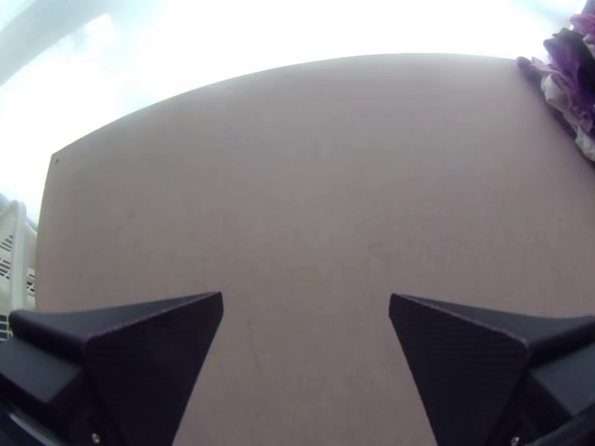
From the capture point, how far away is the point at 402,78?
391mm

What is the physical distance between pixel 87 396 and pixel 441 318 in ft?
0.29

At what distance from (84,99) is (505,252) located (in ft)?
2.45

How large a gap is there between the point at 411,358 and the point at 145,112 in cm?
44.9

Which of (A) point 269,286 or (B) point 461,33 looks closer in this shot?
(A) point 269,286

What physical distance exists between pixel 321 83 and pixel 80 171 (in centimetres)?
38.1

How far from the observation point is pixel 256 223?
0.29 meters

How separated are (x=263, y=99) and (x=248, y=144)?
0.08 meters

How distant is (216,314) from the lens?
0.10 m

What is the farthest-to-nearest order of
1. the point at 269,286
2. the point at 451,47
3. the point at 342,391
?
the point at 451,47
the point at 269,286
the point at 342,391

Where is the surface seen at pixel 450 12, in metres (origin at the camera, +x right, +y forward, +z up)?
(0.346, 0.449, 0.486)

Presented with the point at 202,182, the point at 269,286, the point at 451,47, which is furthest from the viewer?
the point at 451,47

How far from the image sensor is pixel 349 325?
24.2 centimetres

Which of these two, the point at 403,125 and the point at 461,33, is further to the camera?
the point at 461,33

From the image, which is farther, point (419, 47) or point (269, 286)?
point (419, 47)

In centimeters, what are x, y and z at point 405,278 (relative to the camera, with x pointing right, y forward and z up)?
(10.4, 25.9, -5.4)

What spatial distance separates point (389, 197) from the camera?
0.976 feet

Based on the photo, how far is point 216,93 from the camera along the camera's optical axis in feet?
1.24

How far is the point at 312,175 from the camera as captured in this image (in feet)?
1.02

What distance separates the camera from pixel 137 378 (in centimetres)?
5.4

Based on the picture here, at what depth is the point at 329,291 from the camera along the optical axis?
257mm

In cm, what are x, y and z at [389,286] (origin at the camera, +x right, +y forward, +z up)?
(8.7, 25.7, -6.0)

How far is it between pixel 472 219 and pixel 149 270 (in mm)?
360
